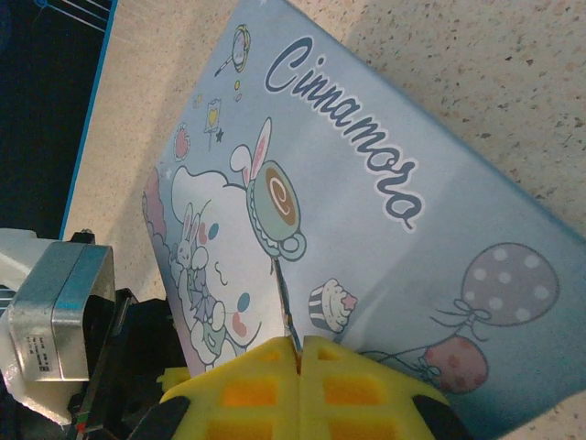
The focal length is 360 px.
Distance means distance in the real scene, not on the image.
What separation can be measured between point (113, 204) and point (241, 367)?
444 mm

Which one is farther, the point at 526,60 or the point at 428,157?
the point at 526,60

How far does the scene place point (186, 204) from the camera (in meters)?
0.16

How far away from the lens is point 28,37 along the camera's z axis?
58.7 centimetres

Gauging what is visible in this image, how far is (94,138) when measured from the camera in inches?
22.39

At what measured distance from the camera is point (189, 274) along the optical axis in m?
0.15

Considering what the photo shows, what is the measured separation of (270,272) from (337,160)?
42mm

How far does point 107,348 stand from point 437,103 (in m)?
0.20

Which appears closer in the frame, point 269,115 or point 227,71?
point 269,115

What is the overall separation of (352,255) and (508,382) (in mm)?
44

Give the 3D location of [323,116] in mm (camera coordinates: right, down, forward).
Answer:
(9, -33, 110)

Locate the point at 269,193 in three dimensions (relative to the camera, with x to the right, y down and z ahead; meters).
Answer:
(-0.009, -0.010, 0.124)

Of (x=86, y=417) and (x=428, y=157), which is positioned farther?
(x=86, y=417)

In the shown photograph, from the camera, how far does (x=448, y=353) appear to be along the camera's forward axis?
0.08 m

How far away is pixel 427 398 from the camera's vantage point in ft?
0.20

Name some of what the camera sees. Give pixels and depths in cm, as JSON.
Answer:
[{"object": "thin dark key", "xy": [285, 302], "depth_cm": 11.1}]

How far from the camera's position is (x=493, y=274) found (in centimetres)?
7.2

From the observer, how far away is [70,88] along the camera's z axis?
0.64 meters
